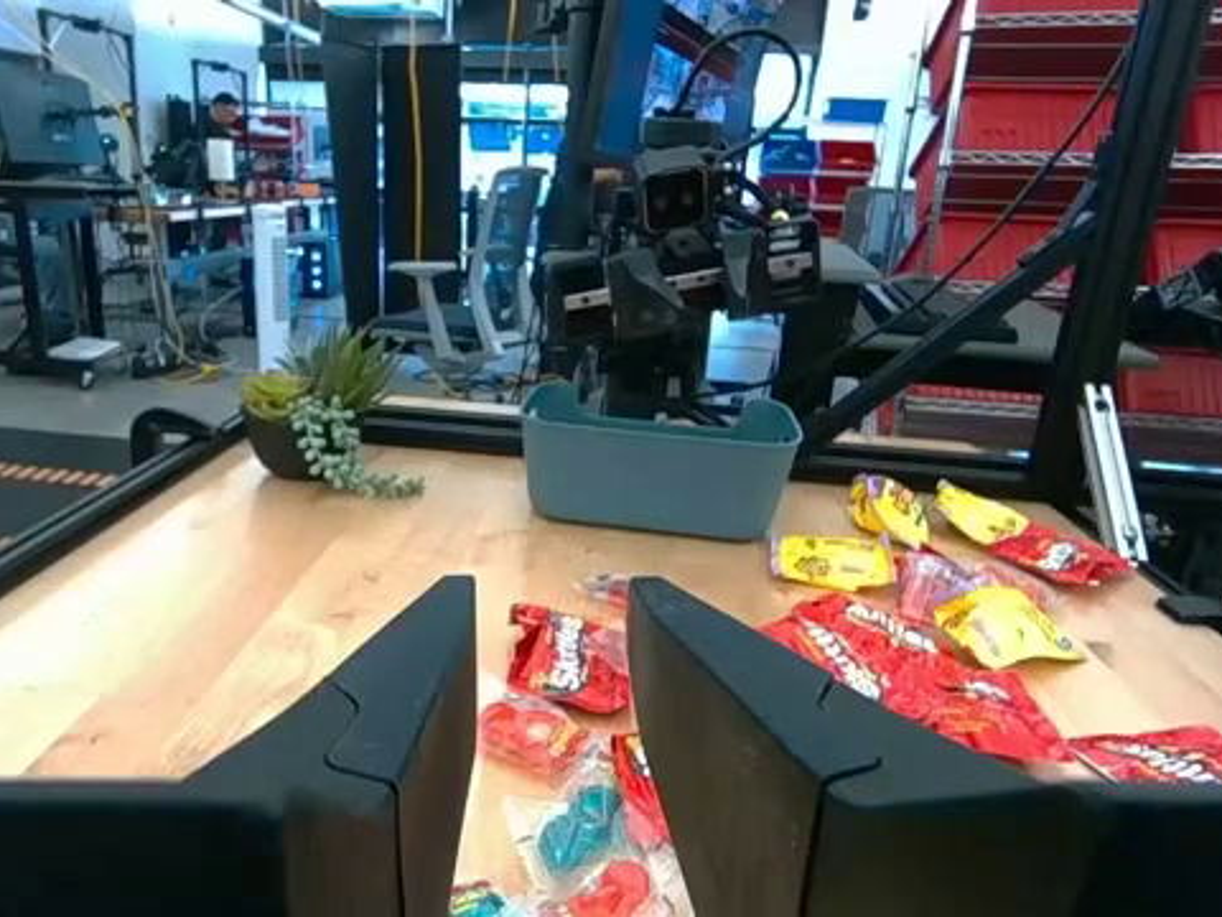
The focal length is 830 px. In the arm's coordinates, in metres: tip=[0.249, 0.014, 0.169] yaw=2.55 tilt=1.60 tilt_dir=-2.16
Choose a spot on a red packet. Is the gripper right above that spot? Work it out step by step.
Red packet: at (1179, 755)
Where the gripper would land: below the image
Offset right in the image ≈ 0.299 m
Offset up in the image ≈ 0.211 m
Image right, in the arm's axes = (cos(yaw), sin(yaw)) = (cos(2.55), sin(2.55)) = (-0.830, 0.558)
Image up, in the arm's axes = (-sin(yaw), cos(yaw)) = (-0.558, -0.830)
Move = offset right · image right + offset up · image up = 0.299 · (-0.830, 0.558) + 0.211 · (-0.558, -0.830) = (-0.366, -0.008) m
Goal = tip + move = (0.249, 0.014) + (-0.366, -0.008) = (-0.117, 0.006) m
Length of the move = √((-0.366)² + (-0.008)²) = 0.366 m
Lined up (within 0.02 m)? 0.366 ≥ 0.02, so no
